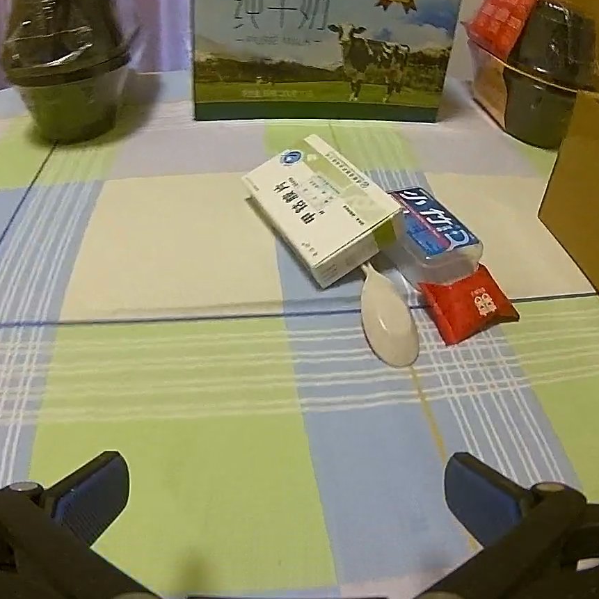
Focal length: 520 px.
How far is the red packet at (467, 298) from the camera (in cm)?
34.0
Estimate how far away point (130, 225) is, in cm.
37.5
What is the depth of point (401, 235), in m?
0.336
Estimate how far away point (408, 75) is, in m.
0.489
